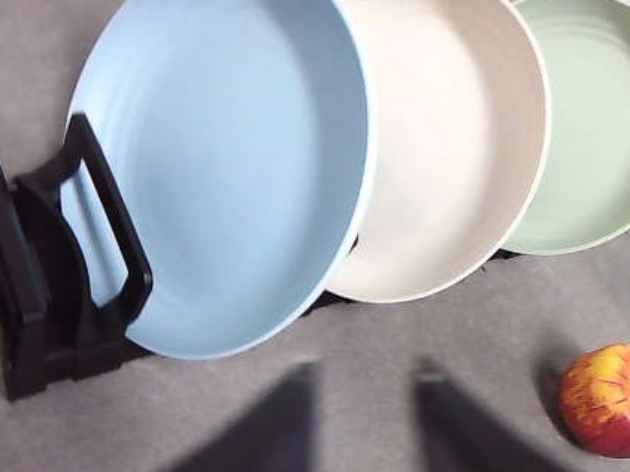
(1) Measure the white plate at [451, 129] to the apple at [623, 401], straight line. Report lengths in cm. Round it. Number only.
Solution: 20
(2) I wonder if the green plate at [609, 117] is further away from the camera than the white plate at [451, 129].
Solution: Yes.
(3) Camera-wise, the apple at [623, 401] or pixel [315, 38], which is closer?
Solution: pixel [315, 38]
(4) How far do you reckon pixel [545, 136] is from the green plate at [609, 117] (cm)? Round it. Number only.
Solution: 18
